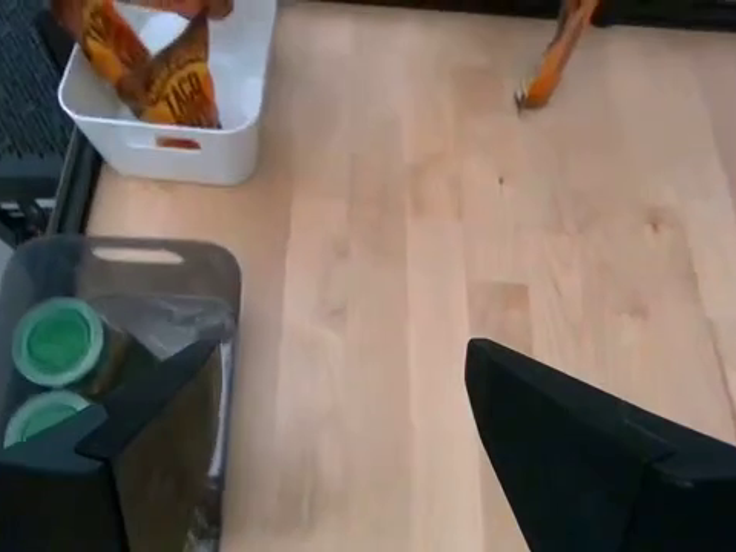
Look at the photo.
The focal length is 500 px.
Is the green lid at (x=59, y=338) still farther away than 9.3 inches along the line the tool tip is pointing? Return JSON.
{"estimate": false}
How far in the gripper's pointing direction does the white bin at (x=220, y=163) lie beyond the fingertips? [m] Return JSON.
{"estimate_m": 0.279}
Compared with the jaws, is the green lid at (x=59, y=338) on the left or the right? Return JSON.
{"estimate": "left"}
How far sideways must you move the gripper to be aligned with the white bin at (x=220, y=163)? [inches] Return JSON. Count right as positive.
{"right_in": -2.8}
